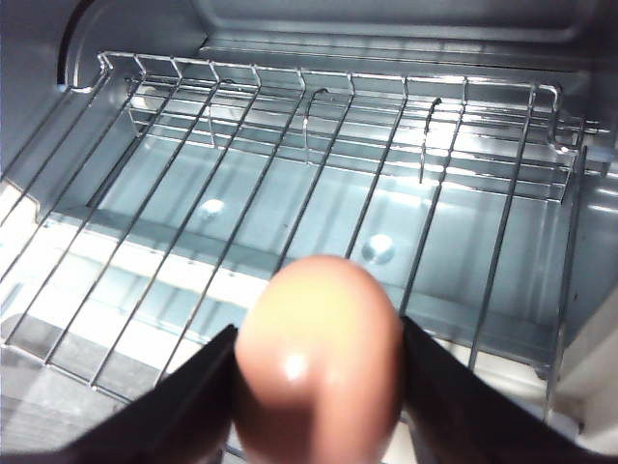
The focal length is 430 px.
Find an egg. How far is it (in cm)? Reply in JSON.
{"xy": [319, 350], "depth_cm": 8.9}
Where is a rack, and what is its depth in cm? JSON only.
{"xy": [496, 137], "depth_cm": 22.4}
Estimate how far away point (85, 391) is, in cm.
23.1
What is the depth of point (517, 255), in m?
0.202
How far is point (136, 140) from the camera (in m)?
0.292
